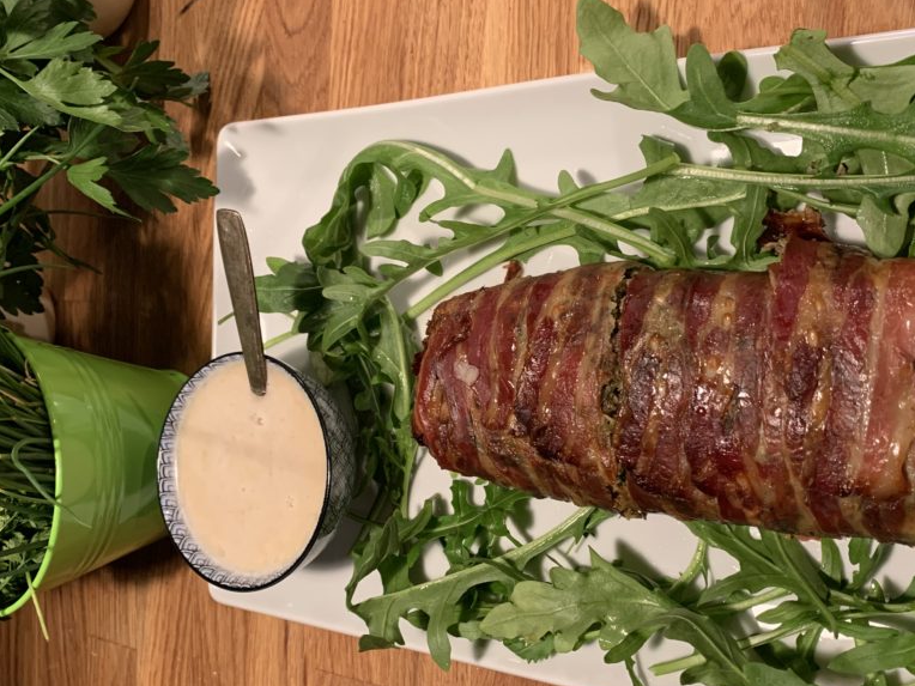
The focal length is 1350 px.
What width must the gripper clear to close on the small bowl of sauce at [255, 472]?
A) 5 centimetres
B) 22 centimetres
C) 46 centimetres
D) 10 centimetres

D

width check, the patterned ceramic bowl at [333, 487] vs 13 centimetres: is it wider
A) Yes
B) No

B

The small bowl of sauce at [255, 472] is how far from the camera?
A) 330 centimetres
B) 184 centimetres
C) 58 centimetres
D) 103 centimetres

C

